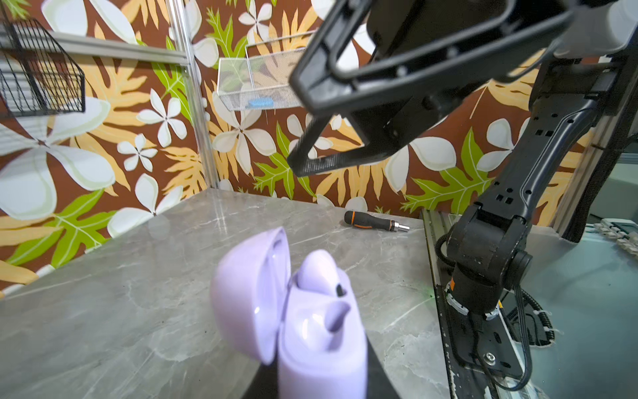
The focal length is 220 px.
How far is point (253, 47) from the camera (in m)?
0.621
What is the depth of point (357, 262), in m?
0.452
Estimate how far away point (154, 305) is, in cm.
36.8
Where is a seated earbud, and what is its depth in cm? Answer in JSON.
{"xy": [313, 269], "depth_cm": 7.7}
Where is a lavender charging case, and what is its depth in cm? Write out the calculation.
Pixel: (273, 318)
Edge pixels: (227, 341), (356, 302)
Apparent size = √((356 - 227)² + (341 - 302)²) = 135 px
Physical size ≈ 3.8 cm
Distance = focal length · physical size / apparent size = 220 · 3.8 / 135 = 6.2 cm
